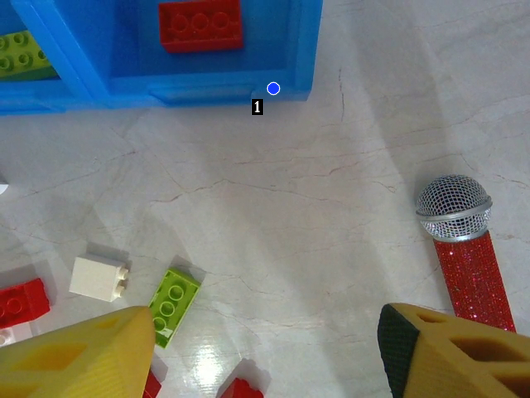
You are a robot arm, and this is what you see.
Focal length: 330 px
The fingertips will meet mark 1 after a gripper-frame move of 6 millimeters right, 43 millimeters up and 165 millimeters forward.
